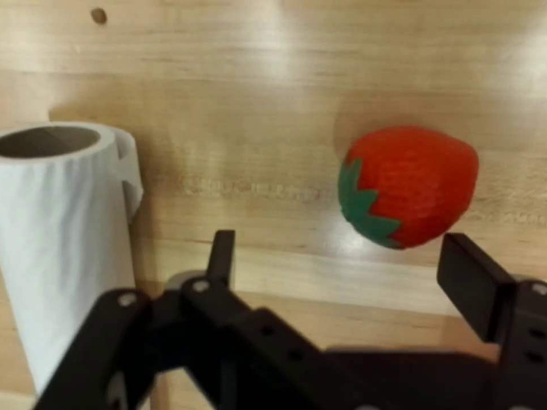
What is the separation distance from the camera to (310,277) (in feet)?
0.683

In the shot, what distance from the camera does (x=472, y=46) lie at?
0.507 feet

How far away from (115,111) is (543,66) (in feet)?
0.559

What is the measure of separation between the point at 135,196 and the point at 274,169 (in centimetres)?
6.2

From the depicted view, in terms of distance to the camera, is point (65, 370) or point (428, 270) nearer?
point (65, 370)

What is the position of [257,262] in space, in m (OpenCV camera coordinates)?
(-0.008, 0.029, 0.209)

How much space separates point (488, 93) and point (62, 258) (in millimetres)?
176

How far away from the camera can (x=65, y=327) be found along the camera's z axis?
17.4 centimetres

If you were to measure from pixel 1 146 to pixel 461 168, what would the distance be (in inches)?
6.85

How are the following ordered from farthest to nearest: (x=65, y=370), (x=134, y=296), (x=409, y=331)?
(x=409, y=331), (x=134, y=296), (x=65, y=370)

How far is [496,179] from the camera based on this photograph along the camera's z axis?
0.175m

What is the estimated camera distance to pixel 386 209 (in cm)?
14.1

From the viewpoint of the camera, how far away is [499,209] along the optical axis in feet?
0.590

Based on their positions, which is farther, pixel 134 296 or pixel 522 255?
pixel 522 255

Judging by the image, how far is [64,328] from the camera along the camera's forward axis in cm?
17.5

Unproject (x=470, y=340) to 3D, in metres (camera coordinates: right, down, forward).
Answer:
(0.099, 0.068, 0.211)

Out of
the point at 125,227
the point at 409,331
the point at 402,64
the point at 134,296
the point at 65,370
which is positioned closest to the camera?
the point at 65,370

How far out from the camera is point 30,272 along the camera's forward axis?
0.162 m

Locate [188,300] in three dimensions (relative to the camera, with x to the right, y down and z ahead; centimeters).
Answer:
(-2.2, 2.5, 10.9)

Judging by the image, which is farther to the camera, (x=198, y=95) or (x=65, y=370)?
(x=198, y=95)

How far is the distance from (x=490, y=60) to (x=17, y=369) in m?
0.318

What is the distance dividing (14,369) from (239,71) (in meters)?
0.248

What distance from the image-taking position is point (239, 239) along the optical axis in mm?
204
